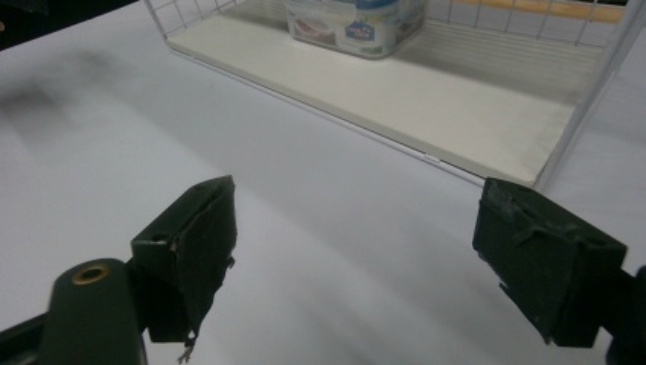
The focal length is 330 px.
How far is the surface at (197, 20) from me, looking through this camera? -> I'd say 401 millimeters.
How far is the surface at (201, 339) from me, looking through this camera? -> I'd say 152 millimeters.
How far is the surface at (189, 139) from me, looking through this camera? -> I'd say 261 millimeters.
How far is the surface at (43, 225) from me, looking through this camera? -> I'd say 217 millimeters.
